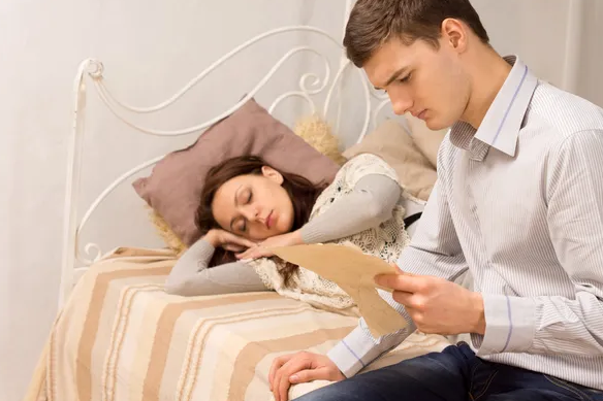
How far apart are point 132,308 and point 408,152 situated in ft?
3.06

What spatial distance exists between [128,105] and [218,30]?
16.3 inches

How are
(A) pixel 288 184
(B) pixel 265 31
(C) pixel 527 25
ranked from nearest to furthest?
(A) pixel 288 184
(B) pixel 265 31
(C) pixel 527 25

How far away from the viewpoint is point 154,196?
219 cm

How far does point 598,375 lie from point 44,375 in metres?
1.49

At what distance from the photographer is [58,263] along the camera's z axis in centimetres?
233

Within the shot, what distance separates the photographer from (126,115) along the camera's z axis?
7.81 feet

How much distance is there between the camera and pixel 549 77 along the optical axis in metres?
3.07

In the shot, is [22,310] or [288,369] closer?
[288,369]

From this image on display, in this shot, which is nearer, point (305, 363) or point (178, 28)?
point (305, 363)

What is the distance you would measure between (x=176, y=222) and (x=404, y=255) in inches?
38.6

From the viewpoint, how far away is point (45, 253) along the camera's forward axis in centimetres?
230

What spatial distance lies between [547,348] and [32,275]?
1.71 m

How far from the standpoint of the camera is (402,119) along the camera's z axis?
2.82 metres

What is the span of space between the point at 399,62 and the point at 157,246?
155 centimetres

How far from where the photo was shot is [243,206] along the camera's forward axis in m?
1.99

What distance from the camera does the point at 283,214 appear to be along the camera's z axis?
2.01 m

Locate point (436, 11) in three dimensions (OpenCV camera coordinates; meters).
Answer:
(0.20, -0.28, 1.14)

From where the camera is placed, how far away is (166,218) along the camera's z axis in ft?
7.22

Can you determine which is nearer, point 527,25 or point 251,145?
point 251,145

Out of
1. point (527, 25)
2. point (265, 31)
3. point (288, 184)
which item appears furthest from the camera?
point (527, 25)

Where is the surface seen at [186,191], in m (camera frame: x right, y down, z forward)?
(-0.33, -0.03, 2.18)

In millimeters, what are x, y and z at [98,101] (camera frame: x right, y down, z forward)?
(-612, -299, 2320)
